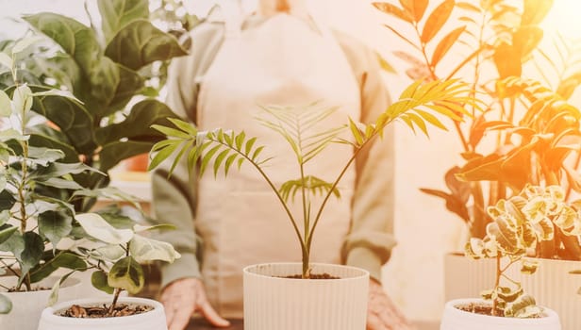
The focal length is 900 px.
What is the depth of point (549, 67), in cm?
184.6
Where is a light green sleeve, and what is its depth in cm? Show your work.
Location: (180, 179)
Endpoints: (171, 281), (197, 26)
Apparent size = √((197 - 171)² + (281 - 26)²) = 256 px
Actual size ≈ 51.0 cm
Distance = focal length · actual size / apparent size = 900 · 51.0 / 256 = 179.3 cm
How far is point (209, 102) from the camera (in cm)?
179.0
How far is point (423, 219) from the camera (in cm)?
183.5
